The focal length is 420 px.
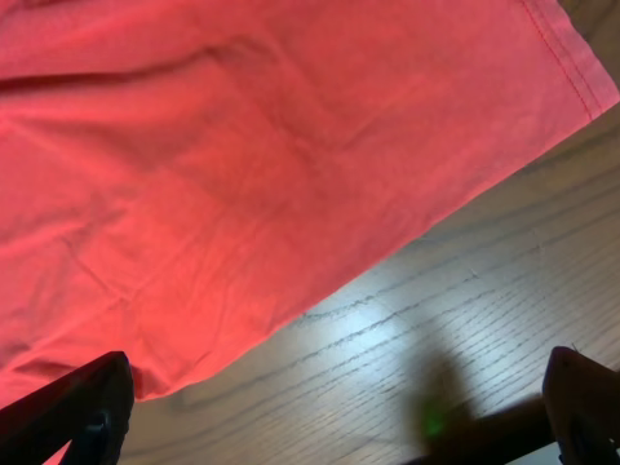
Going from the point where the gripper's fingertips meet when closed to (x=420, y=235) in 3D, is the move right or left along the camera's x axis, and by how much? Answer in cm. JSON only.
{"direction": "right", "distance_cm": 7.3}

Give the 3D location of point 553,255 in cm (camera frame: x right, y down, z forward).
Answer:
(16.9, 1.6, 28.0)

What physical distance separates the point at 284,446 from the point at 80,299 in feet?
0.682

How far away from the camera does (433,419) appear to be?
0.329 meters

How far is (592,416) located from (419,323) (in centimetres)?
24.0

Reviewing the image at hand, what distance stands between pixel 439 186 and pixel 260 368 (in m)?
0.200

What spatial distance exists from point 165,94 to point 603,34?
0.281 m

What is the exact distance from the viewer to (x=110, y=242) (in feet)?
1.080

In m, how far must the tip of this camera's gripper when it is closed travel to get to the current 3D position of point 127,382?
0.047

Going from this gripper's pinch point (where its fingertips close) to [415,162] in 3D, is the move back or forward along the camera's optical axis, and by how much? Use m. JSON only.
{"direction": "forward", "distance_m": 0.182}

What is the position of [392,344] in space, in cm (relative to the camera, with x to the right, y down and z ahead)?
(6.3, 8.5, 31.7)

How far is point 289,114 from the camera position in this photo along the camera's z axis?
282 millimetres

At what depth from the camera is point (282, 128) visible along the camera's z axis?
0.285 metres

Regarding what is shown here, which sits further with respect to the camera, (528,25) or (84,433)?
(528,25)

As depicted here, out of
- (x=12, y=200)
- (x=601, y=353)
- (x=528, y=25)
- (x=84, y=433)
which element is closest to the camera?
(x=84, y=433)

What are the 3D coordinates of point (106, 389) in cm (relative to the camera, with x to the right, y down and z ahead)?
(-4.2, 3.3, 9.0)

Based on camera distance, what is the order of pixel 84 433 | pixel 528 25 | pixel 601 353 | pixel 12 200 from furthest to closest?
1. pixel 12 200
2. pixel 601 353
3. pixel 528 25
4. pixel 84 433

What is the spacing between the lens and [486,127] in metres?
0.264

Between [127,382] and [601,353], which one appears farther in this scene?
[601,353]

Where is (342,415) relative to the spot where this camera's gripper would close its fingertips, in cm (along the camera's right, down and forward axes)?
(2.2, 11.5, 24.6)

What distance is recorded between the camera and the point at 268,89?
0.917 ft

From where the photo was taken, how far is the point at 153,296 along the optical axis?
33.7cm

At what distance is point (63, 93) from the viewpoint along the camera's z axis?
0.302m

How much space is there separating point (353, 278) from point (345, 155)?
0.089 m

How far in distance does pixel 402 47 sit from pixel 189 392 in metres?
0.313

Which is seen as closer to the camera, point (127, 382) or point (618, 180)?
point (127, 382)

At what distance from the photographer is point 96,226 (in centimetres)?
32.7
